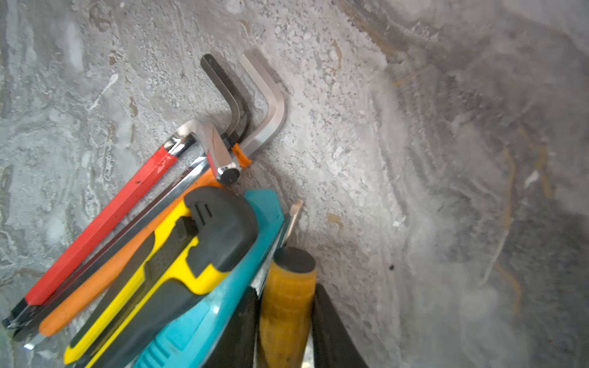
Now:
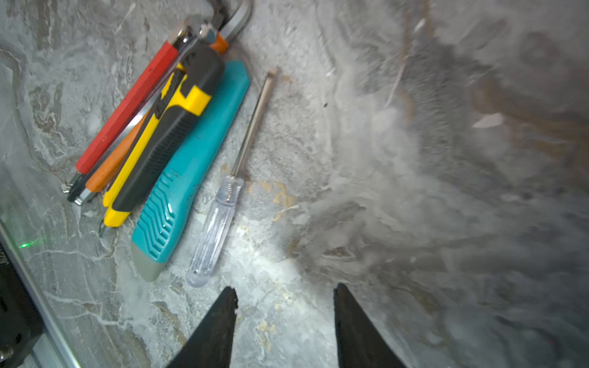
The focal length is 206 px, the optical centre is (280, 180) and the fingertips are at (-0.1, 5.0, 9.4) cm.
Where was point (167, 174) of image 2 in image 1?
[161, 346]
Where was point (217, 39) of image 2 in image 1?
[238, 158]
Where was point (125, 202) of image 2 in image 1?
out of view
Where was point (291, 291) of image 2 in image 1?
out of view
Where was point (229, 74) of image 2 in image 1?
[258, 214]
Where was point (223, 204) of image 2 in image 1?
out of view
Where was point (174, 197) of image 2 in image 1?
out of view
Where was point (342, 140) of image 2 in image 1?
[416, 321]
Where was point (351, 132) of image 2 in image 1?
[429, 311]
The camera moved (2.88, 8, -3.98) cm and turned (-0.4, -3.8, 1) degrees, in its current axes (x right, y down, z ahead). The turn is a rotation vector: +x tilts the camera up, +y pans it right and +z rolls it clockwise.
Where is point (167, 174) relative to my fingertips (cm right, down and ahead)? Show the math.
Match in image 1: (161, 346)
Lens distortion: small
With the camera's turn undone = (161, 346) rotated by (0.4, 3.8, -1) degrees = (182, 340)
Disparity in y = 340 − 174 = 166 px
Pixels from centre = 340 − 180 = 160 px
Depth = (focal length × move down − pixels from centre × move ahead) ÷ disparity = (206 × 8 − 160 × (-3.98)) ÷ 166 = (1648 − (-636.8)) ÷ 166 = 2284.8 ÷ 166 = 13.8 cm
Right of the camera = (x − centre x) × depth ÷ focal length = (167 − 280) × 13.8 ÷ 206 = -7.6 cm
Down from the camera = (y − centre y) × depth ÷ focal length = (174 − 180) × 13.8 ÷ 206 = -0.4 cm
Offset = (right, down, depth) − fingertips = (-7.6, -0.4, 13.8) − (-0.1, 5.0, 9.4) = (-7.5, -5.4, 4.4) cm
Between the fingers? no
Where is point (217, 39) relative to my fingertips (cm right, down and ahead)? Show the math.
Match in image 1: (238, 158)
Lens distortion: small
With the camera's turn undone = (238, 158) rotated by (0.4, 3.8, -1) degrees = (252, 157)
Disparity in y = 157 − 39 = 118 px
Pixels from centre = 157 − 180 = -23 px
Depth = (focal length × move down − pixels from centre × move ahead) ÷ disparity = (206 × 8 − (-23) × (-3.98)) ÷ 118 = (1648 − 91.54) ÷ 118 = 1556.46 ÷ 118 = 13.2 cm
Right of the camera ≈ -4.0 cm
Down from the camera ≈ -8.5 cm
Offset = (right, down, depth) − fingertips = (-4.0, -8.5, 13.2) − (-0.1, 5.0, 9.4) = (-3.9, -13.5, 3.8) cm
Between the fingers? no
